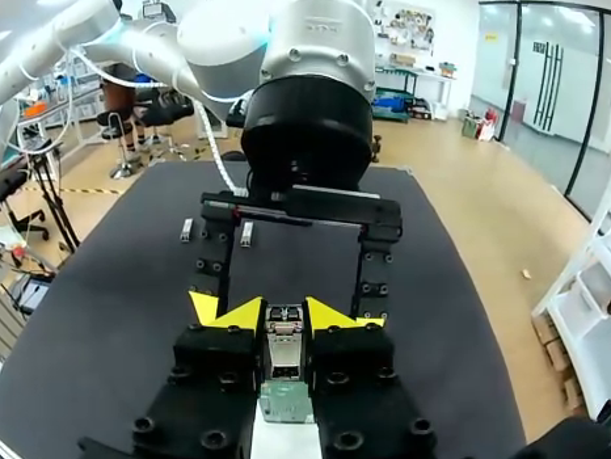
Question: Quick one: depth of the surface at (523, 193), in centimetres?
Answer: Roughly 201.7 cm.

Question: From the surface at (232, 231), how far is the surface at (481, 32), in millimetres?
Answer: ~4920 mm

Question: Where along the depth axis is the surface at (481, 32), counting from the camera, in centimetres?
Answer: Somewhere near 283.4 cm.

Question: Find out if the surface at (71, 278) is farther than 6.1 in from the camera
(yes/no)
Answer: Yes.

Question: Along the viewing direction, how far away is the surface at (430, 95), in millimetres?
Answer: 3554 mm.

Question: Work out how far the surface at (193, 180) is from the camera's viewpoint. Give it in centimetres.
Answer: It's about 58.3 cm away.

